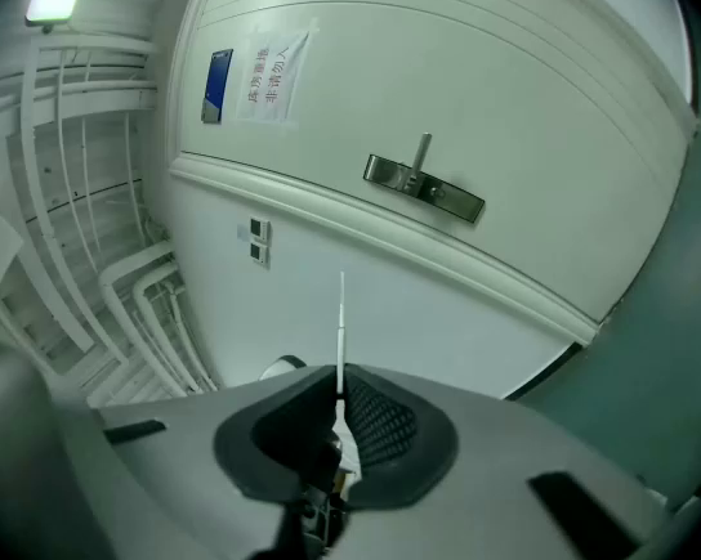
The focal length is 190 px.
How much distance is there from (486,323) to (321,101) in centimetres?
87.3

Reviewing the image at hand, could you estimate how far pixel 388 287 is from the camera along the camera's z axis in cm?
64.9

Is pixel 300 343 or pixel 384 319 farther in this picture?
pixel 300 343

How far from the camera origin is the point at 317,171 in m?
0.511

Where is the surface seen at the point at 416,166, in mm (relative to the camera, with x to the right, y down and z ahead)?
(153, -255, 390)

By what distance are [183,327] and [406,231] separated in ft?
5.360

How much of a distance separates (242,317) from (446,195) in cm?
110.5

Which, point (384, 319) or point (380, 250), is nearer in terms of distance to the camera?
point (380, 250)

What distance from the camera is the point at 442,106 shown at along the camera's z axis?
34.3 cm

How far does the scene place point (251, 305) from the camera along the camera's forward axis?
3.016 ft

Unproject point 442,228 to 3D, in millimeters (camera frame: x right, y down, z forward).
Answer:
(259, -142, 507)

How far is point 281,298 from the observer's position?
82.2 centimetres

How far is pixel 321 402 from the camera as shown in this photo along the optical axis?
0.093 meters

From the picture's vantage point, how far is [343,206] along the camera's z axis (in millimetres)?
542

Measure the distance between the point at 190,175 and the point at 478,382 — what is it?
1559 millimetres

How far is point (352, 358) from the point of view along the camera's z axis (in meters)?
0.890

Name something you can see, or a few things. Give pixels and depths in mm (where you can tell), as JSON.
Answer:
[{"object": "key blade", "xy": [342, 327]}, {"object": "tilted lock plate", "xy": [423, 189], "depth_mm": 460}]

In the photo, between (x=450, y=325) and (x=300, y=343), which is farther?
(x=300, y=343)
